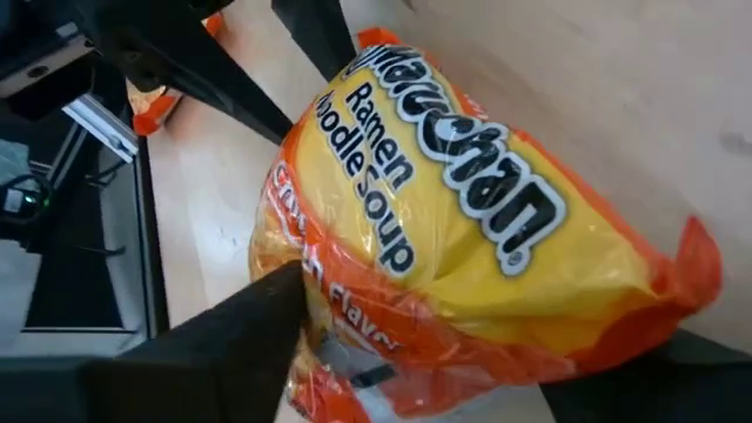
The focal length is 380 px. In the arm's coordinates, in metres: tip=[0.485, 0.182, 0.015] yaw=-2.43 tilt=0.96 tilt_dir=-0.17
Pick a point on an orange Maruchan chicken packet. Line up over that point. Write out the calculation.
Orange Maruchan chicken packet: pixel (489, 286)
Where the gripper would land: (413, 276)
Error right in the image ≈ 0.036 m
Error up in the image ≈ -0.009 m
Image right, in the arm's axes = (cos(yaw), sin(yaw)) = (cos(-2.43), sin(-2.43)) = (-0.757, -0.653)
Image up, in the arm's axes = (-sin(yaw), cos(yaw)) = (0.653, -0.757)
Move = error right × image right + error up × image up = 0.036 × (-0.757, -0.653) + (-0.009) × (0.653, -0.757) = (-0.033, -0.017) m
Target = tip + move = (0.485, 0.182) + (-0.033, -0.017) = (0.452, 0.165) m
Distance to move = √((-0.033)² + (-0.017)²) = 0.037 m
Lined up before the move (within 0.02 m)? 0.037 ≥ 0.02, so no
